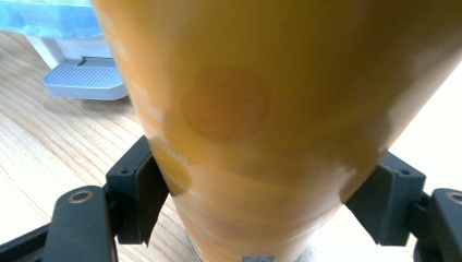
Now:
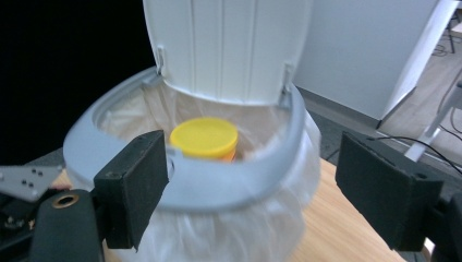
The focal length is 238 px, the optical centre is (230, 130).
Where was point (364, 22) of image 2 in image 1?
out of view
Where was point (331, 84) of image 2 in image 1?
out of view
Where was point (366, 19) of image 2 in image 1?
out of view
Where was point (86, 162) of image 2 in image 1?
out of view
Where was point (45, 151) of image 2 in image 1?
out of view
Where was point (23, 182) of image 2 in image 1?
out of view
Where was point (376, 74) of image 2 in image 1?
out of view
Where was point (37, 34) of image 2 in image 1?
out of view
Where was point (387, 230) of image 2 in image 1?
on the gripper
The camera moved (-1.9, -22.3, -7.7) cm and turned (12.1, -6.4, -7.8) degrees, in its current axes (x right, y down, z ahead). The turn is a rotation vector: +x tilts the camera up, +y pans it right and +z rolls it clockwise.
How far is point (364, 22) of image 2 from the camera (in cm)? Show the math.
In image 1: out of view, so can't triangulate
Depth by eye ≈ 144.1 cm
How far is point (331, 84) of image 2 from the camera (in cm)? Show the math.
In image 1: out of view, so can't triangulate
Depth by eye ≈ 176.5 cm
